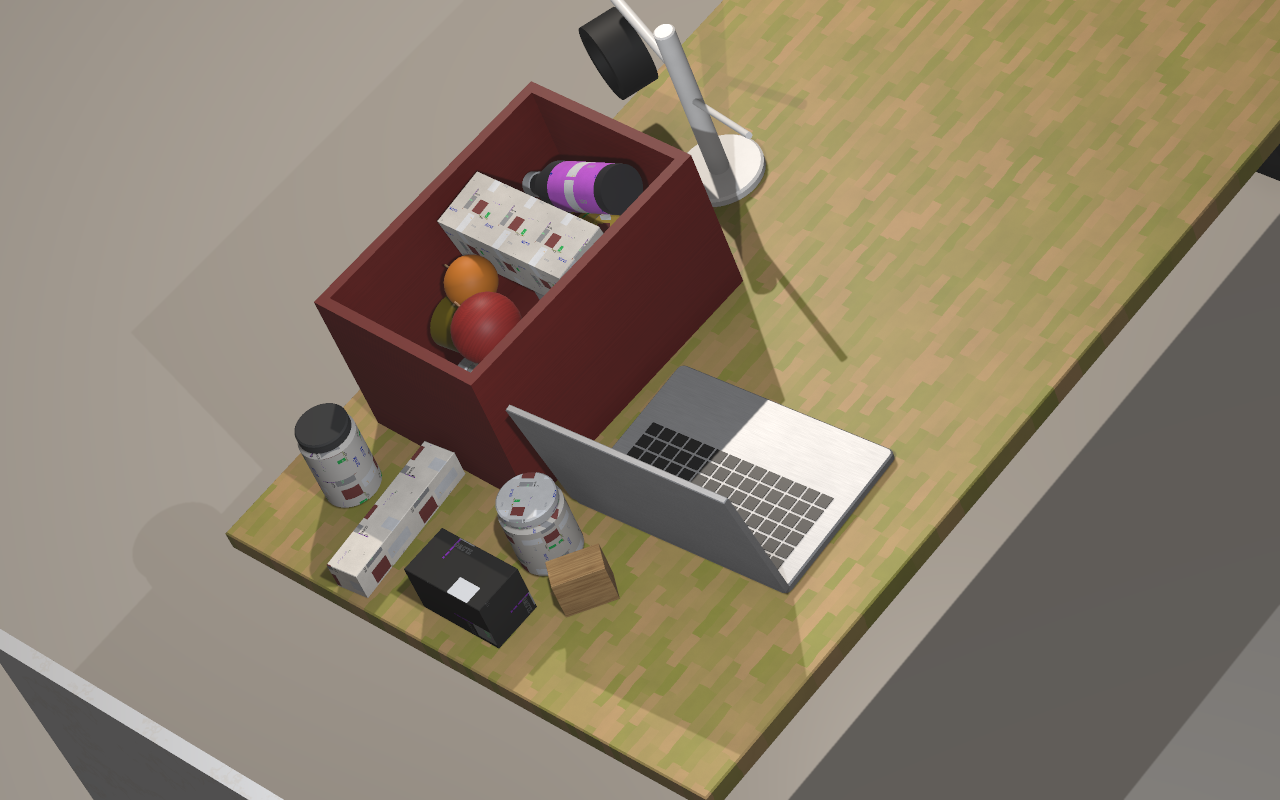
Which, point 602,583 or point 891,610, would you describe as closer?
point 602,583

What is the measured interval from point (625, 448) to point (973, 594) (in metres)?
0.894

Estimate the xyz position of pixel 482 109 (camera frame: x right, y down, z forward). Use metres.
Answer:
(-0.240, -0.443, 6.370)

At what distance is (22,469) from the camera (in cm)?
616.4

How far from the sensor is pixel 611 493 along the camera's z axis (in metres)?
4.623

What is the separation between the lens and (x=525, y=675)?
4.599 m

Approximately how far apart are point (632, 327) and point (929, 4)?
0.628 metres

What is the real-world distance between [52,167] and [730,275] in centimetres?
201.0

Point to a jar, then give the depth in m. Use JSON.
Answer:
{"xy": [337, 455], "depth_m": 4.763}

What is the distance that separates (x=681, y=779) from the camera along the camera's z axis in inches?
175.00

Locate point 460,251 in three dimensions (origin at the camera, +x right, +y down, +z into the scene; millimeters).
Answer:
(-208, -172, 4852)

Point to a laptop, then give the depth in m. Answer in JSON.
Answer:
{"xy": [729, 455], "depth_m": 4.700}

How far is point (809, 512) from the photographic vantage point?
181.59 inches

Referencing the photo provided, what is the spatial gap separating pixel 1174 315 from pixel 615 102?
1023mm

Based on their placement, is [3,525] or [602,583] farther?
[3,525]

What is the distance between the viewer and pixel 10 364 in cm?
631.5

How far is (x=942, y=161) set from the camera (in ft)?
16.122

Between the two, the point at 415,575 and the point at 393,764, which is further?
the point at 393,764

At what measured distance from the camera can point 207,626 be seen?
585.7 centimetres
